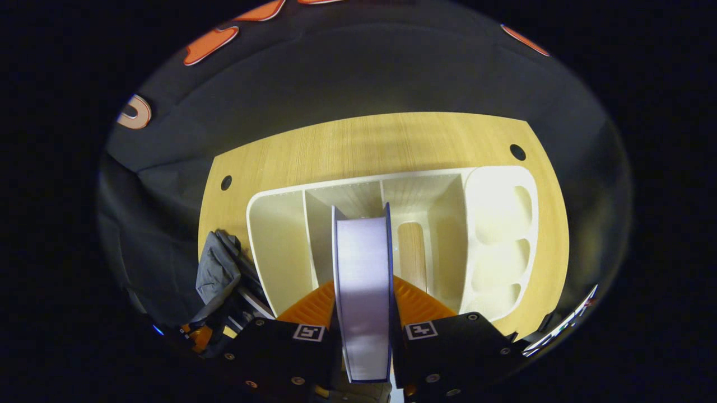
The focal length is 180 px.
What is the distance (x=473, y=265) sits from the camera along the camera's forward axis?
0.15 meters

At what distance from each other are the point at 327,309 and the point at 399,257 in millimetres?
237

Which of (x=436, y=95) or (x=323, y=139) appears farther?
(x=323, y=139)

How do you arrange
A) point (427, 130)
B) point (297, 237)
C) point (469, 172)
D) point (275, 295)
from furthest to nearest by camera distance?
point (427, 130), point (297, 237), point (275, 295), point (469, 172)

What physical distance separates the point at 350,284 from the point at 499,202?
0.569ft

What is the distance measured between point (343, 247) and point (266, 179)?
40.6 centimetres

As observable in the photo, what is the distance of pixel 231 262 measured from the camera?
33.5cm

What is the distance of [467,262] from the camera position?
0.15m

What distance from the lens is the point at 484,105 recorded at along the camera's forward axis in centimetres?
30.7

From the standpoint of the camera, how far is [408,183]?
178 mm

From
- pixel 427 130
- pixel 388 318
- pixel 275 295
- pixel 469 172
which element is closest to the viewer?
pixel 388 318

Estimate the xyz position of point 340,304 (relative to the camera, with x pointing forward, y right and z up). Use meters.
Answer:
(0.104, -0.013, -0.075)

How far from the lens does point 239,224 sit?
40.7 cm

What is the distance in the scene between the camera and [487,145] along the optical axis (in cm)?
33.7

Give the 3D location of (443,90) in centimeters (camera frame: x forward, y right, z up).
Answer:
(28.3, 18.4, 28.9)

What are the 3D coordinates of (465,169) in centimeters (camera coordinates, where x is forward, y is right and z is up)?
(15.4, 10.6, 4.2)

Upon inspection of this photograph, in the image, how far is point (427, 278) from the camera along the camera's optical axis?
28.7 centimetres

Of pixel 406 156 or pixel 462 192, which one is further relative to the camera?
pixel 406 156

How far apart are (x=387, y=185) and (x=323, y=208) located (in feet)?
0.29

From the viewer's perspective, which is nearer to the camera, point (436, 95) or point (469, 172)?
point (469, 172)

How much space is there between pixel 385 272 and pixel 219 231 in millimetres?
517

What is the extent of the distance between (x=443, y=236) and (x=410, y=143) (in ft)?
0.84

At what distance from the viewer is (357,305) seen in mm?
103
